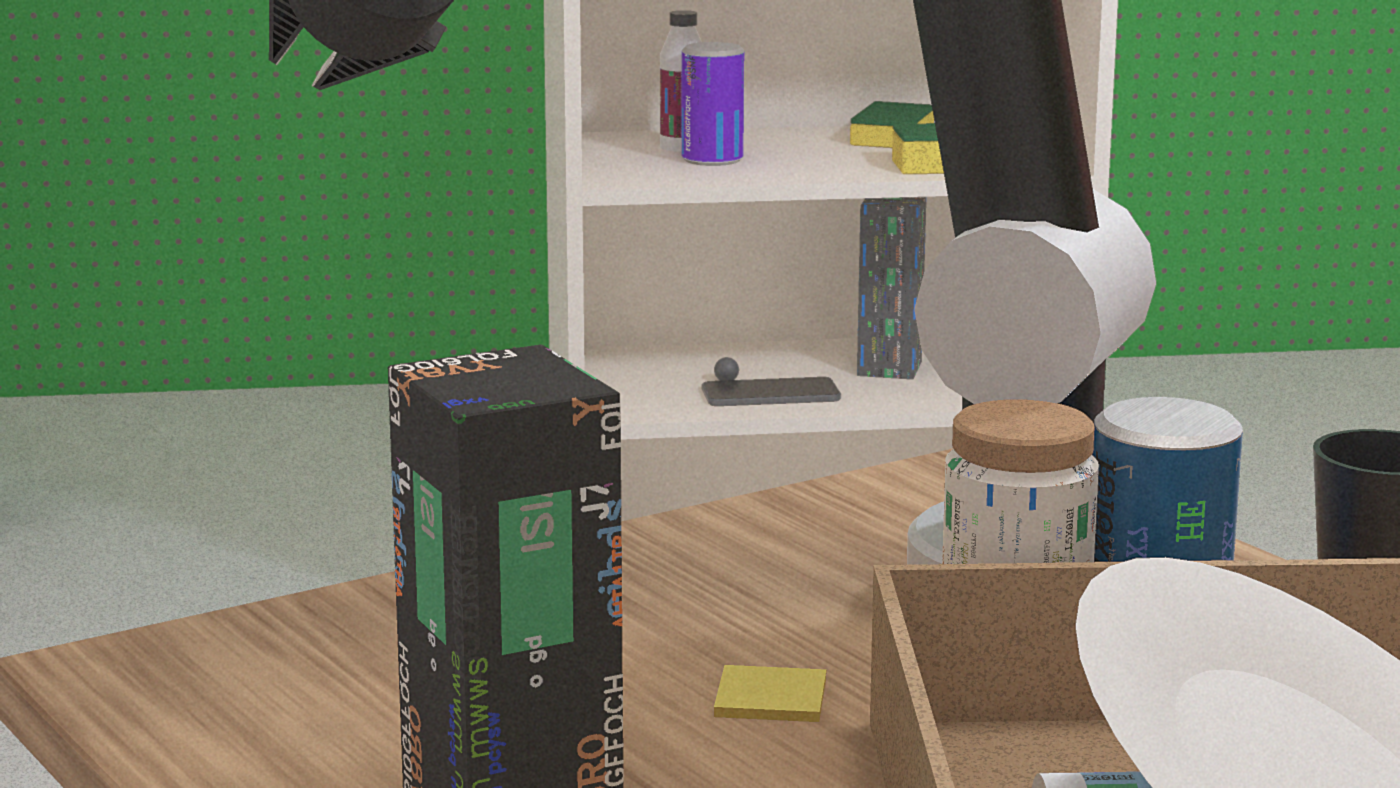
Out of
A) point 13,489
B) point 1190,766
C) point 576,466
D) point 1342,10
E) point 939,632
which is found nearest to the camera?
point 1190,766

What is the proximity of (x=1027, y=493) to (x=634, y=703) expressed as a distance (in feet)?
0.66

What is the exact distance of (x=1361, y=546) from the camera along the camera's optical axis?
47.20 inches

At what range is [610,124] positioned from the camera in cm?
290.7

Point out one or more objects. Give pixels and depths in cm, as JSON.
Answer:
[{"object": "tile", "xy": [770, 693], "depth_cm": 116.1}]

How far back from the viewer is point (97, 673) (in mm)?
1193

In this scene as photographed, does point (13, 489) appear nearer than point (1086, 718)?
No

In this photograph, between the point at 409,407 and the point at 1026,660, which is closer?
the point at 409,407

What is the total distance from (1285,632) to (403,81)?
2735 mm

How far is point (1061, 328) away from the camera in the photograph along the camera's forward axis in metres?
1.19

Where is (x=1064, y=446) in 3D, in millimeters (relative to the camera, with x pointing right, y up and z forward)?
(158, -23, 1122)

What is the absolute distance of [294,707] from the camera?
1.16 m

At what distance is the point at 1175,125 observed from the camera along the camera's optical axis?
378.4cm

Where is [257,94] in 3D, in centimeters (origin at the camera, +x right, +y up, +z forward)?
(-61.5, 41.6, 360.0)

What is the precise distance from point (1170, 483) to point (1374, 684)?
0.15 m

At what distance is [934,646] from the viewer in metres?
1.13

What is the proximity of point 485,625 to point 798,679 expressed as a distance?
0.776ft

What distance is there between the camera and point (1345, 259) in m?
3.88
